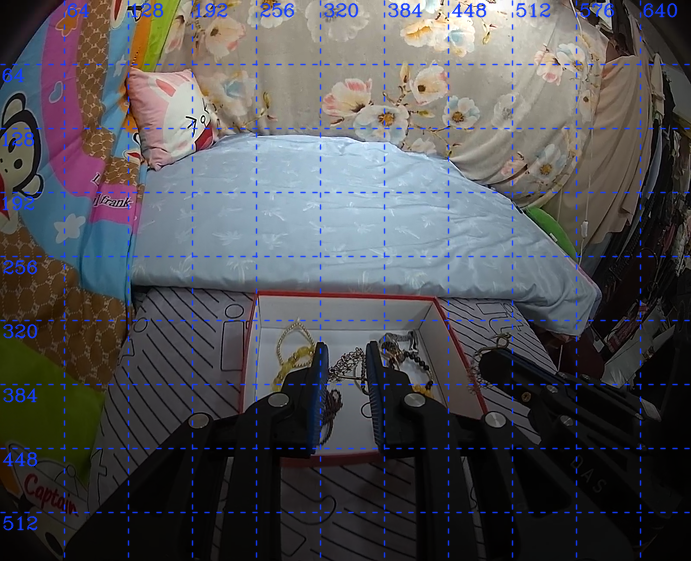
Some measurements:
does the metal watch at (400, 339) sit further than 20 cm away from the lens Yes.
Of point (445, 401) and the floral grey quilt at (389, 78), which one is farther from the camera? floral grey quilt at (389, 78)
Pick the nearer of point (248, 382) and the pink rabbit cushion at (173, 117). point (248, 382)
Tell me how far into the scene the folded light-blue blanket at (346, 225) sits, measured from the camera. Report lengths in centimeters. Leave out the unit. 50
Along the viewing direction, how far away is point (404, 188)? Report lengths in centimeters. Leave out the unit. 75
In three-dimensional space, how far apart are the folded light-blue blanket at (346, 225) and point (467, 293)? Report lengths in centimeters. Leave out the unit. 26
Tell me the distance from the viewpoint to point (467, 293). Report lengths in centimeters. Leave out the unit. 43
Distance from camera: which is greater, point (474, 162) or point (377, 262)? point (474, 162)
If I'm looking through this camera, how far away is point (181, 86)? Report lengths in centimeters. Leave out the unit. 56
